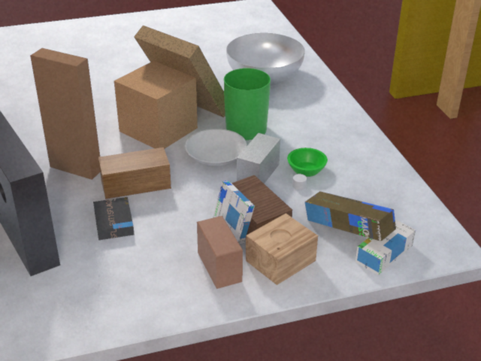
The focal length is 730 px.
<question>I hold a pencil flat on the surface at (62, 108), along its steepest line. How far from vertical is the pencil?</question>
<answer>about 0°</answer>
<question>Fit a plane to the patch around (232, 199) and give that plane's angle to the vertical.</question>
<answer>about 16°</answer>
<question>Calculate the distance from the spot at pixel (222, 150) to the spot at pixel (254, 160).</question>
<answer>about 0.132 m</answer>
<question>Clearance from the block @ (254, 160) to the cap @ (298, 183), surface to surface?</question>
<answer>about 0.046 m</answer>
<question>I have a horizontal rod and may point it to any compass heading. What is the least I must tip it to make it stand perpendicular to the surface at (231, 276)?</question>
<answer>about 0°</answer>
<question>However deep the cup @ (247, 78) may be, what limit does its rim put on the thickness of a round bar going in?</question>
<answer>about 0.085 m</answer>
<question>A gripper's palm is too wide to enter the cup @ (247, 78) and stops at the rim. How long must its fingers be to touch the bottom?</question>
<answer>about 0.108 m</answer>
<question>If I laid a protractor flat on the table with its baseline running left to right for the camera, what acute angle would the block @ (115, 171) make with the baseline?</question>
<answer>about 16°</answer>
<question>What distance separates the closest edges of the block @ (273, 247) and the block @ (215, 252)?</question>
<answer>about 0.022 m</answer>
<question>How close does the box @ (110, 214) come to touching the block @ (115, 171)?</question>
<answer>about 0.028 m</answer>
